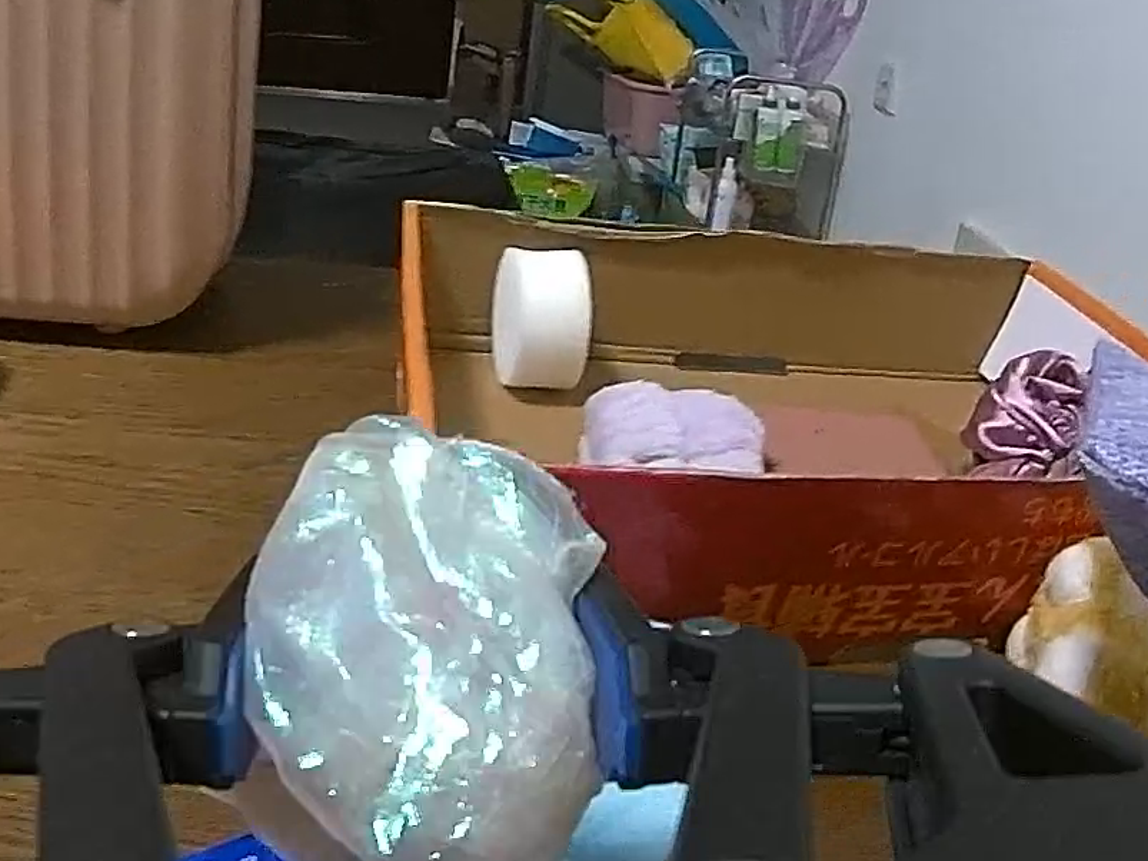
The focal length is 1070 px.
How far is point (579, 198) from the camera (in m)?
2.689
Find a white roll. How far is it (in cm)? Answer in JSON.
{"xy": [543, 319], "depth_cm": 44.2}
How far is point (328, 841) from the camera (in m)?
0.109
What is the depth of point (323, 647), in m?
0.116
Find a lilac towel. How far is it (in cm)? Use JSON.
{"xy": [672, 431], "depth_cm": 34.2}
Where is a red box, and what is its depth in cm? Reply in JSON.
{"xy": [794, 552], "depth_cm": 28.6}
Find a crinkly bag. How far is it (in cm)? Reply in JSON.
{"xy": [422, 652], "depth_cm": 11.5}
